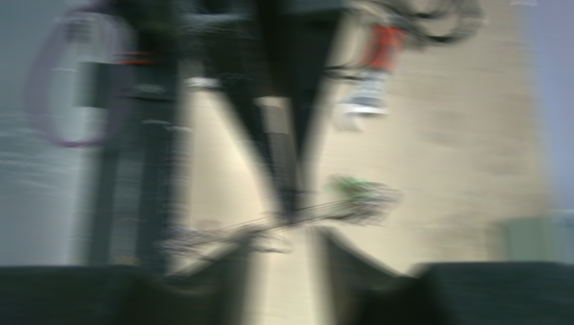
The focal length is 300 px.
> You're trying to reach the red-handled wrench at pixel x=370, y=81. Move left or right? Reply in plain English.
Relative to the gripper, the red-handled wrench at pixel x=370, y=81 is on the right.
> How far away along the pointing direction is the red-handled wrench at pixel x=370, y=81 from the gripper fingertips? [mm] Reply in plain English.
The along-axis distance from the fingertips to the red-handled wrench at pixel x=370, y=81 works out to 375 millimeters.
